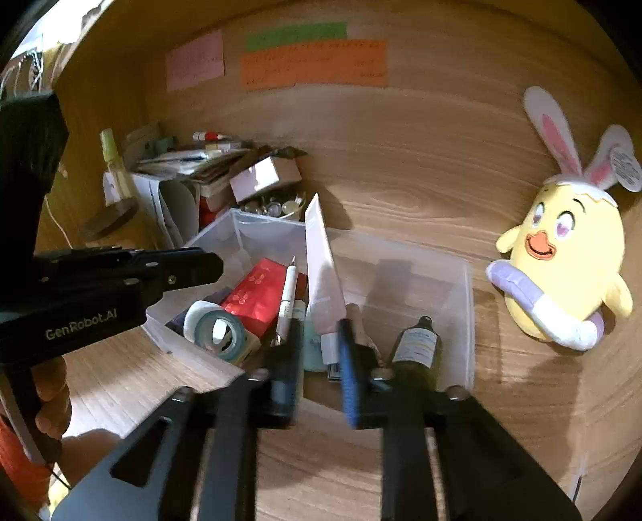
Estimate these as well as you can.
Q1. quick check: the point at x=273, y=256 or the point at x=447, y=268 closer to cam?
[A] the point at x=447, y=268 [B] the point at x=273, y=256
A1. [A]

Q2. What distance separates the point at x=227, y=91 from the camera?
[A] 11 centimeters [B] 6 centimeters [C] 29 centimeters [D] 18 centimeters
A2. [C]

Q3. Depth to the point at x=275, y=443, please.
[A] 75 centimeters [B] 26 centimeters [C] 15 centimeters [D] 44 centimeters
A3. [C]

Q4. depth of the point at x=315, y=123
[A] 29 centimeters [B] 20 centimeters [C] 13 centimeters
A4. [A]

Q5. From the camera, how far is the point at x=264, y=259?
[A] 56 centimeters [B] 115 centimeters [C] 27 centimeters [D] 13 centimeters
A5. [C]

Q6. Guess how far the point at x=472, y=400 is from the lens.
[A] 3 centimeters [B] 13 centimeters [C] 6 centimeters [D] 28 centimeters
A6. [C]

